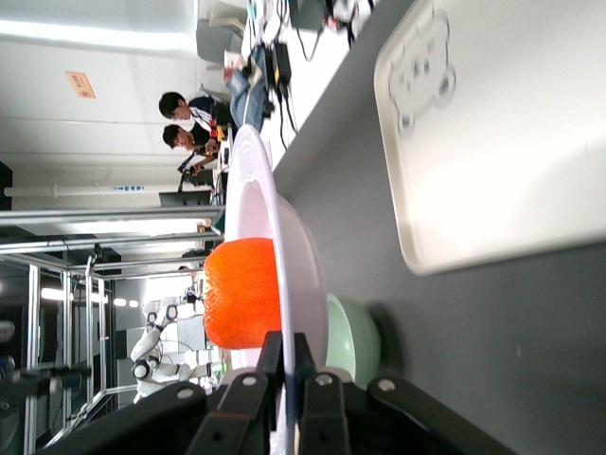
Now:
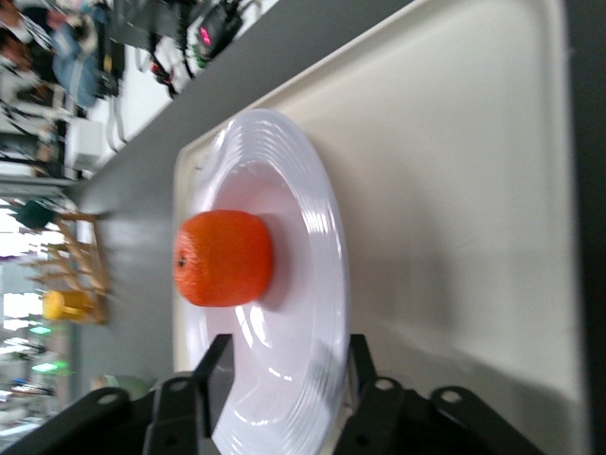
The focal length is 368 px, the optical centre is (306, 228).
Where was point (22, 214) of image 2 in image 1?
[218, 222]
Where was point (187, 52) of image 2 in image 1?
out of view
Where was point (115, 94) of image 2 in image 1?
[286, 96]
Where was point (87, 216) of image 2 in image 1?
hidden
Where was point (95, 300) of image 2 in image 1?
hidden
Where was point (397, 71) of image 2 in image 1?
out of view
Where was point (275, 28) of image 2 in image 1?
out of view
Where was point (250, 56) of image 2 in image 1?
out of view
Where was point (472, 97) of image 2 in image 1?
out of view
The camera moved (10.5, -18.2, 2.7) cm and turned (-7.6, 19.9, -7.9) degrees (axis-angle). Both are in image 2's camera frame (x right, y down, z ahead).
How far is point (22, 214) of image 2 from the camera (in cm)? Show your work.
Match in image 1: (218, 222)
Lens distortion: small
Without the rotation = (218, 222) rotated by (7.6, -19.9, 7.9) degrees = (67, 143)
Parallax in y = 143 − 214 = -71 px
Pixels from centre = 143 − 228 = -85 px
Depth = (focal length × move down − pixels from centre × move ahead) ÷ parallax = (368 × (-18.2) − (-85) × 2.7) ÷ (-71) = (-6697.6 − (-229.5)) ÷ (-71) = -6468.1 ÷ (-71) = 91.1 cm
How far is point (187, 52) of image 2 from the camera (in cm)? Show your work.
Match in image 1: out of view, so can't triangulate
Estimated depth ≈ 42.1 cm
